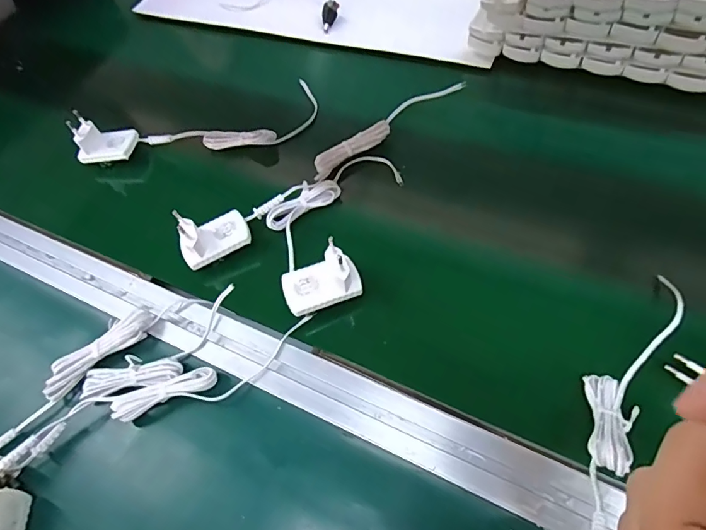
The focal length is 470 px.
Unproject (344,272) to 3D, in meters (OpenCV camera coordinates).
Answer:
(-0.007, 0.006, 0.354)

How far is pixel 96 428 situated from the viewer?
37.2 cm

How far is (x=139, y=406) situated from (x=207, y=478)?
0.073 meters

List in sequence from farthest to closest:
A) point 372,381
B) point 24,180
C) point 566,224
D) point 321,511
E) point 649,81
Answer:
point 24,180, point 566,224, point 649,81, point 372,381, point 321,511

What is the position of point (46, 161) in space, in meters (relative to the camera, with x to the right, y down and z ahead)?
(-0.550, -0.186, 0.830)

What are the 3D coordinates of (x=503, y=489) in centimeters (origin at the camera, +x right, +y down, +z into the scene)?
(9.7, 14.4, 30.0)

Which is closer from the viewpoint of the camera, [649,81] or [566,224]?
[649,81]

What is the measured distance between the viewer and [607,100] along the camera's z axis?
504 millimetres

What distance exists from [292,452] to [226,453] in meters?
0.049

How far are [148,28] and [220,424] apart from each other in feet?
2.831

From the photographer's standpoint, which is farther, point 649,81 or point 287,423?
point 649,81

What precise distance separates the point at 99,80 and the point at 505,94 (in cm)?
73.9

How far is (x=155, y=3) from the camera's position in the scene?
67.1 centimetres

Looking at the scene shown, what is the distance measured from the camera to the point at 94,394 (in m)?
0.355

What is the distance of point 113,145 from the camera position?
1.656ft

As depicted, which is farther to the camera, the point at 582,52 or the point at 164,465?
the point at 582,52

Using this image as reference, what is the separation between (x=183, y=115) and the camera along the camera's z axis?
1.094m

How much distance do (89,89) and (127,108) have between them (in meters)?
0.107

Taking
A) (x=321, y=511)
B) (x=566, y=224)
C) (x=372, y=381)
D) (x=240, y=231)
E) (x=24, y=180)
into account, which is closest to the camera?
(x=321, y=511)

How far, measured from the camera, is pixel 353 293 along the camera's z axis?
1.211ft

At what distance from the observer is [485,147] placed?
59.6 cm

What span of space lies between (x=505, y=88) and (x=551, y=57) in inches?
2.22

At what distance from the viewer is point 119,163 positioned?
513 millimetres
